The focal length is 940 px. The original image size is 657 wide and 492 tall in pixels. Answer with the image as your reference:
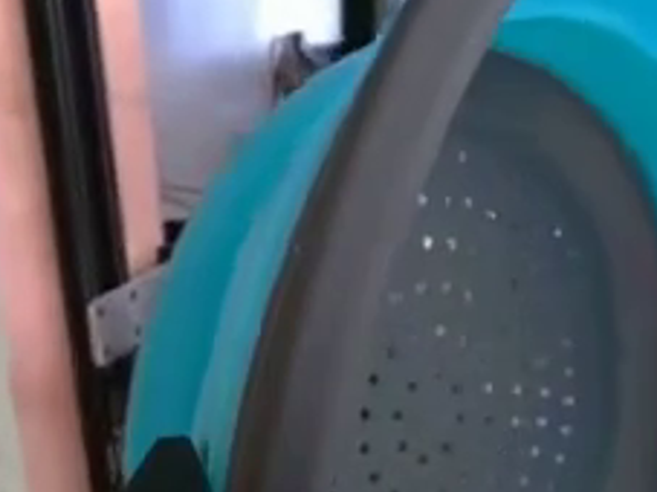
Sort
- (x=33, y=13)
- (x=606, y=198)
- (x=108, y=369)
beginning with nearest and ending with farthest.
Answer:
(x=606, y=198) → (x=33, y=13) → (x=108, y=369)

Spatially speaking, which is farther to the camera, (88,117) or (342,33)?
(342,33)

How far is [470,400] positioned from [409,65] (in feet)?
0.333

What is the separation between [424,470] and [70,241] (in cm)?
55.5

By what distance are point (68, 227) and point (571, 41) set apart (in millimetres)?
555

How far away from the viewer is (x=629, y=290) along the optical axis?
195mm

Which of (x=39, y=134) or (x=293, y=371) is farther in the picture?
(x=39, y=134)

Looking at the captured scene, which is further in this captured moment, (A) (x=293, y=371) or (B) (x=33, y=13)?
(B) (x=33, y=13)

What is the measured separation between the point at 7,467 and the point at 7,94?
34.1 cm

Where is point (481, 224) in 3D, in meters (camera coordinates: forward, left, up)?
(0.170, -0.025, 0.003)

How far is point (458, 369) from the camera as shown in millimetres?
170

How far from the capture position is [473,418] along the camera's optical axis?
0.565 feet

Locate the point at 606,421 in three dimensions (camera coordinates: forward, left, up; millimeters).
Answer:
(193, -52, -34)

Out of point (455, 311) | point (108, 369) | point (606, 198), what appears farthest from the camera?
point (108, 369)

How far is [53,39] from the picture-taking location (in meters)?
0.658

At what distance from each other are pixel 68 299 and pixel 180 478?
617 mm

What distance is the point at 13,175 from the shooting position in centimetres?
62.0

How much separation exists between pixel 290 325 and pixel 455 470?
0.103 metres

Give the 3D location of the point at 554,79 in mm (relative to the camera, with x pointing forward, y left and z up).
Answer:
(178, -38, 29)

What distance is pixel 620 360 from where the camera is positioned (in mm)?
195

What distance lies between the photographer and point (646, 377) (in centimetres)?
19.8

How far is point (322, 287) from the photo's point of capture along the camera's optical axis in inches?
3.00

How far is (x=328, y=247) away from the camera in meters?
0.077
